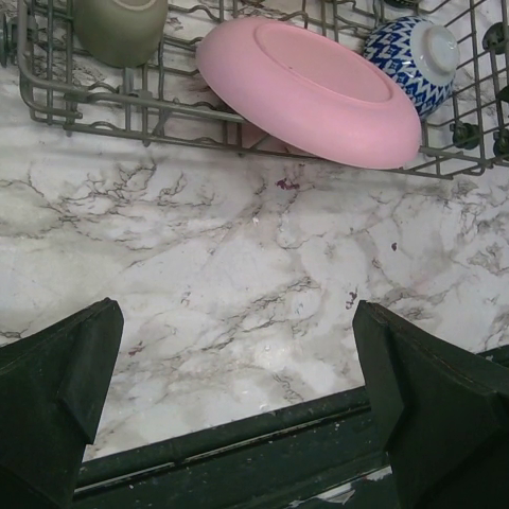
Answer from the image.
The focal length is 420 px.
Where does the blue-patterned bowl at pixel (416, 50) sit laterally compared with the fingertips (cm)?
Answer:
right: 17.0 cm
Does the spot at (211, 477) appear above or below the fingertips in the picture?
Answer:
below
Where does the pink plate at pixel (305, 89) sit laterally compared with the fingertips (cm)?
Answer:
right: 4.0 cm
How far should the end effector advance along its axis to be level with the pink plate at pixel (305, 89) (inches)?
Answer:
about 7.1 in
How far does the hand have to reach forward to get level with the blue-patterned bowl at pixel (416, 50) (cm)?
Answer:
about 35.0 cm
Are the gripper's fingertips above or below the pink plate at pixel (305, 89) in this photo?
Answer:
below
